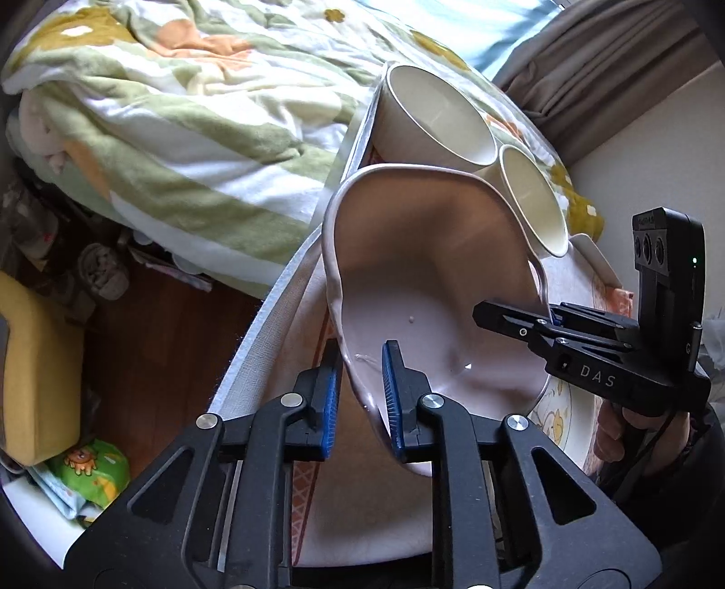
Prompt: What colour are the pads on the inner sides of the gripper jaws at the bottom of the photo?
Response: Blue

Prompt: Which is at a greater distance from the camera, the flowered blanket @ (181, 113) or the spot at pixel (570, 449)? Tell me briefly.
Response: That would be the flowered blanket @ (181, 113).

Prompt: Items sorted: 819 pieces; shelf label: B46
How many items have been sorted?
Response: 819 pieces

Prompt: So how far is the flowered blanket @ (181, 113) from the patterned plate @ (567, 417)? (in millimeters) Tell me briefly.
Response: 620 mm

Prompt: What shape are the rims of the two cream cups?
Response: Round

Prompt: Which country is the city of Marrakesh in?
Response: Morocco

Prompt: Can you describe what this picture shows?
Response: A black gripper holds the rim of a pinkish-brown container while a second hand-held gripper grips its other side, with two cream cups nearby and a bed with a striped, flowered cover behind.

